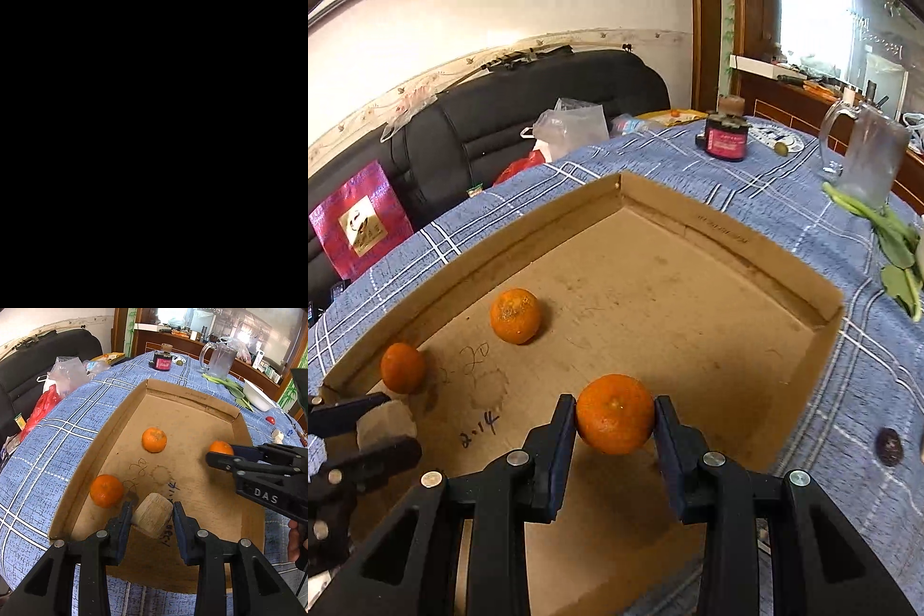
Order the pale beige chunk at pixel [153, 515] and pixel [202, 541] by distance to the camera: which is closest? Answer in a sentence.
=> Between pixel [202, 541] and the pale beige chunk at pixel [153, 515], the nearer to the camera turns out to be pixel [202, 541].
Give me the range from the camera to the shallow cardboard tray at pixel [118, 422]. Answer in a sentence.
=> The depth of the shallow cardboard tray at pixel [118, 422] is 19 centimetres.
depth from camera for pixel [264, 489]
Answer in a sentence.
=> Pixel [264, 489] lies at roughly 8 centimetres from the camera.
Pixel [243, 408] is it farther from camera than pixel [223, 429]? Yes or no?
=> Yes.
